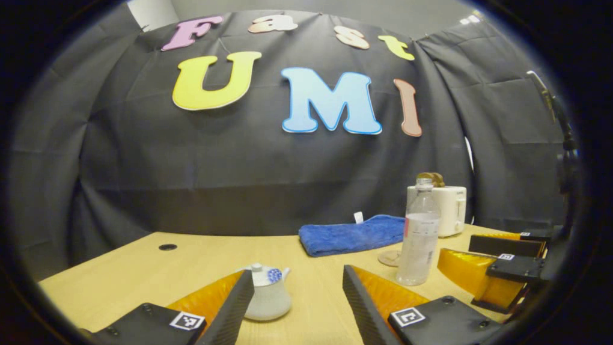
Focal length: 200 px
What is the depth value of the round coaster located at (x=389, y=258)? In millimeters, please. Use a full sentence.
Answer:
Along the camera's viewing axis, the round coaster located at (x=389, y=258) is 384 millimeters out.
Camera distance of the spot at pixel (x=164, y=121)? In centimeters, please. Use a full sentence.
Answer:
In camera coordinates, the spot at pixel (x=164, y=121) has a depth of 55.6 centimeters.
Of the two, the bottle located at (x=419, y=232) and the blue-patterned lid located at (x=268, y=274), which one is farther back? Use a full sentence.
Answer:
Of the bottle located at (x=419, y=232) and the blue-patterned lid located at (x=268, y=274), the camera is farther from the bottle.
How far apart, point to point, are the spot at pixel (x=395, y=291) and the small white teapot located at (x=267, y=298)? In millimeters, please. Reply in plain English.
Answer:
Straight-line distance, the spot at pixel (x=395, y=291) to the small white teapot located at (x=267, y=298): 175 millimeters.
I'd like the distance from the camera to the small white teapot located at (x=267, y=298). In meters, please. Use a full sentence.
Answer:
Looking through the camera, the small white teapot located at (x=267, y=298) is about 0.189 meters away.
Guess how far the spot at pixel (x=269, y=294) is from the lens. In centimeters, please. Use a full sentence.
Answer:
Measured from the camera, the spot at pixel (x=269, y=294) is 19.2 centimeters away.
